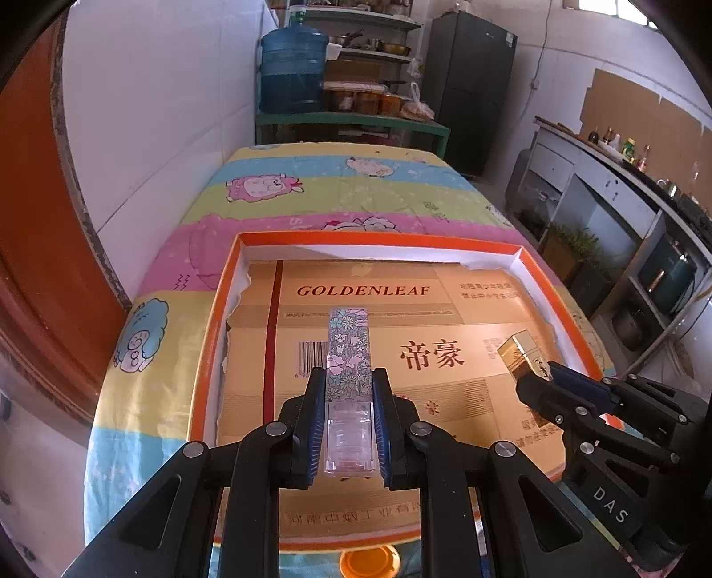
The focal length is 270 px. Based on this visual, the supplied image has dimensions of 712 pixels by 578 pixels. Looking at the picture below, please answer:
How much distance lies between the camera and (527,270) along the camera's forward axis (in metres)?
0.256

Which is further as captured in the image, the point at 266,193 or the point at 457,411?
the point at 266,193

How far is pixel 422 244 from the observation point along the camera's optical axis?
0.834 feet

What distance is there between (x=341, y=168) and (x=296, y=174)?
88 mm

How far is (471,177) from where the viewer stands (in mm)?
2092

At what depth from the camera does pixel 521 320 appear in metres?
0.226

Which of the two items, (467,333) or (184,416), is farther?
(467,333)

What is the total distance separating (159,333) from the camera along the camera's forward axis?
0.180 metres

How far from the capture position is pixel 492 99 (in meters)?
1.521

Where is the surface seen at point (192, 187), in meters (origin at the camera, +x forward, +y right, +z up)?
(0.351, -0.249, 0.185)

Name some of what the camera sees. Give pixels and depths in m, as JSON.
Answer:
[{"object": "floral-patterned tube", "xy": [348, 343], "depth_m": 0.124}, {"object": "orange-rimmed box", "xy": [214, 338], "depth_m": 0.160}, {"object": "gold case", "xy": [519, 351], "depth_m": 0.142}, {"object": "striped cartoon cloth", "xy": [312, 187], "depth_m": 0.377}]

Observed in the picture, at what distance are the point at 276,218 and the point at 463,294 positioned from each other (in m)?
0.224

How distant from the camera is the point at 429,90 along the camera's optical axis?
1613 mm

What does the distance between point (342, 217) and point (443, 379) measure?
22.3 centimetres

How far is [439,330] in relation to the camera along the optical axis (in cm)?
20.7

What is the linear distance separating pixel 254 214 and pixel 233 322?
0.176 metres

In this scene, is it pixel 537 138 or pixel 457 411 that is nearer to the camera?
pixel 457 411

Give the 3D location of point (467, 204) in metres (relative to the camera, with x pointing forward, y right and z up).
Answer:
(0.405, 0.194, 0.168)
